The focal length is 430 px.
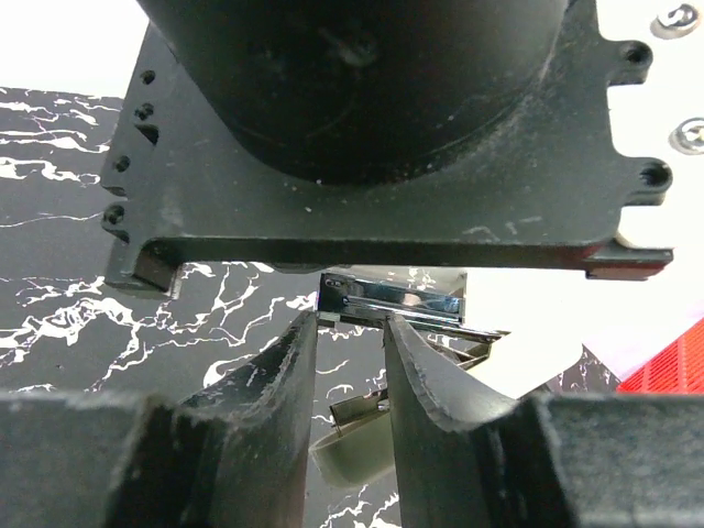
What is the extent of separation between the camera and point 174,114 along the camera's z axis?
0.075 metres

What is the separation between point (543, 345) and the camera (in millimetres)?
149

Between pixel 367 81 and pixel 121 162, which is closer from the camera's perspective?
pixel 367 81

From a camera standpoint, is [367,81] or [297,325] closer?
[367,81]

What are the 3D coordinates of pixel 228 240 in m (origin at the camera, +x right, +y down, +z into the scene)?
(-0.020, -0.004, 0.066)

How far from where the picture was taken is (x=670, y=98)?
62 mm

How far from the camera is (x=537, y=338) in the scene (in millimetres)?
150

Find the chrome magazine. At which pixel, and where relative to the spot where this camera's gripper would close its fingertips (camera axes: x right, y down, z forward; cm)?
(391, 295), offset (1.4, -1.0, 0.5)

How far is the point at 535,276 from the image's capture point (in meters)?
0.159

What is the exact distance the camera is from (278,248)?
67 mm

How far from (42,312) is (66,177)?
130mm

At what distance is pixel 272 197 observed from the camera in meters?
0.066

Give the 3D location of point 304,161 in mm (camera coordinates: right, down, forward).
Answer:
(-7, -15, 60)

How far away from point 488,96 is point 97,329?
27.9cm

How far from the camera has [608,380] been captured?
608 mm

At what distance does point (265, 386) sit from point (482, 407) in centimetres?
4.1

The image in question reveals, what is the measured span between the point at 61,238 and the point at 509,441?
0.332m

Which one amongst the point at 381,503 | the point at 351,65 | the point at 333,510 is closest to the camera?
the point at 351,65
